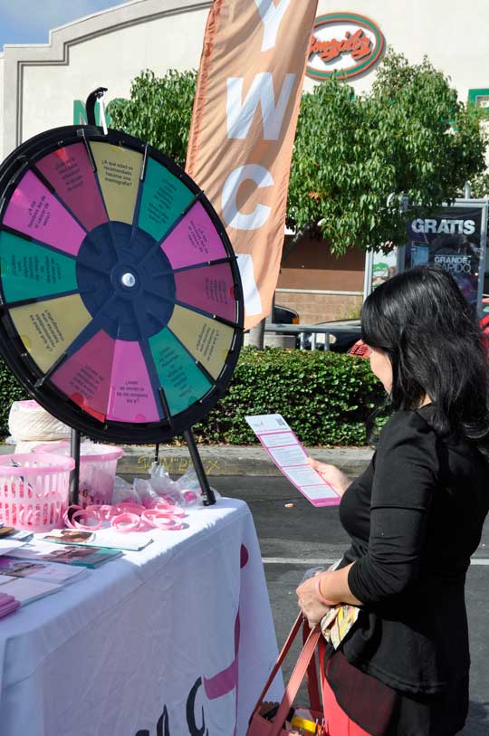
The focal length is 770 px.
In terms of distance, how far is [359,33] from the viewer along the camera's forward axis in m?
25.4

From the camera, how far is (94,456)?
7.37 feet

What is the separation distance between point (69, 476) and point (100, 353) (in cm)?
35

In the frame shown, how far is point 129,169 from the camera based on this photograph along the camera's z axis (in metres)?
2.27

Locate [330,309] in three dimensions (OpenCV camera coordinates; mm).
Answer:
(3319, -2259, 29500)

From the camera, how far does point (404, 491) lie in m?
1.49

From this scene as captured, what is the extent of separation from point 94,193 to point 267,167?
2592mm

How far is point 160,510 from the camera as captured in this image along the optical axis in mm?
2264

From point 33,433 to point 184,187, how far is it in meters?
1.03

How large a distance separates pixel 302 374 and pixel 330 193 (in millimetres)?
4450

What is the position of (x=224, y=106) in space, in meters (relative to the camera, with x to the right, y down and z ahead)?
(-0.12, -1.52, 4.47)

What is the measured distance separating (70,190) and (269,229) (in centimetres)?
243

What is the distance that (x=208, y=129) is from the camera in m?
4.44

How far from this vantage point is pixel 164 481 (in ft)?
7.94

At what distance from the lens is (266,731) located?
68.3 inches

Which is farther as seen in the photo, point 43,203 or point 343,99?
point 343,99

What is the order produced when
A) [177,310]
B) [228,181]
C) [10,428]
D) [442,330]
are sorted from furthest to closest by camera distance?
[228,181], [10,428], [177,310], [442,330]

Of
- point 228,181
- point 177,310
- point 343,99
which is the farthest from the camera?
point 343,99

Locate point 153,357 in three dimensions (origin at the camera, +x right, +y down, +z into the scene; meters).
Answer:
(-0.27, -0.03, 2.28)

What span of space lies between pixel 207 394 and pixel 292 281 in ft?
90.1

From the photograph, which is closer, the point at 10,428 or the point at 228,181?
the point at 10,428

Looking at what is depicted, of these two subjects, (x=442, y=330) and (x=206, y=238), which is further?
(x=206, y=238)

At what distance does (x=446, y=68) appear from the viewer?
25.7 meters
